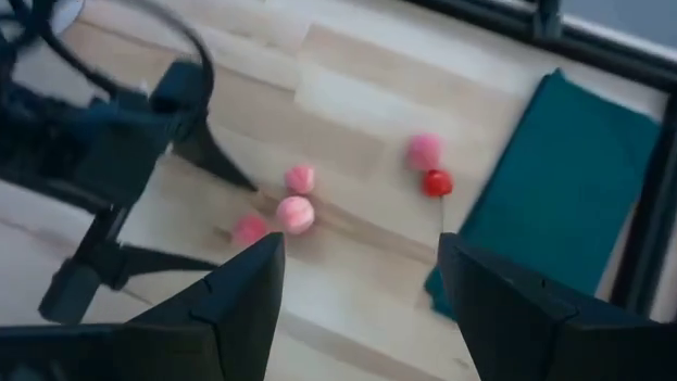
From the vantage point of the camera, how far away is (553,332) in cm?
6.1

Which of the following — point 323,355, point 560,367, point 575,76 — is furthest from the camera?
point 575,76

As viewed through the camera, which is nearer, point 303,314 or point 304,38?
point 303,314

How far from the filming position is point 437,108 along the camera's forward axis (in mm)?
332

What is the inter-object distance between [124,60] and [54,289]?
9.86 inches

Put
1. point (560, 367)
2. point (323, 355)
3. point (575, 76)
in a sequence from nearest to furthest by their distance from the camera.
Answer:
point (560, 367)
point (323, 355)
point (575, 76)

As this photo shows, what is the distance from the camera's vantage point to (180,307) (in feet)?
0.201

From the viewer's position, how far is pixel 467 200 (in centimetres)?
31.9

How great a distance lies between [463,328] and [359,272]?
8.85 inches

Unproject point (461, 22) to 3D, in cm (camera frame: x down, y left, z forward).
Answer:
(-16.5, -12.0, 34.3)

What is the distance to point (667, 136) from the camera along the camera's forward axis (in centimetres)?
30.9

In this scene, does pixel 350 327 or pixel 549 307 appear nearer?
pixel 549 307

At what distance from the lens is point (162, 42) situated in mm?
353

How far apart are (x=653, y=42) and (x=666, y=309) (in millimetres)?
239

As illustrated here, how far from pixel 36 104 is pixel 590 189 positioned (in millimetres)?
408

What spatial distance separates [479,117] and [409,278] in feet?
0.532

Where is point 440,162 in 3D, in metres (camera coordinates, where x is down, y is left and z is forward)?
(-0.026, -0.094, 0.325)

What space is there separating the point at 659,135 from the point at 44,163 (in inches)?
18.22

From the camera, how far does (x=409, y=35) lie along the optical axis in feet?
1.128

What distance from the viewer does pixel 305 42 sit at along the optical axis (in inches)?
13.66

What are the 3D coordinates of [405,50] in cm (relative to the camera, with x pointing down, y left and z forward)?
(-13.6, -6.5, 34.2)

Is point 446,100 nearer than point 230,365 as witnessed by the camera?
No

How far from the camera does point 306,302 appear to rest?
31.2cm
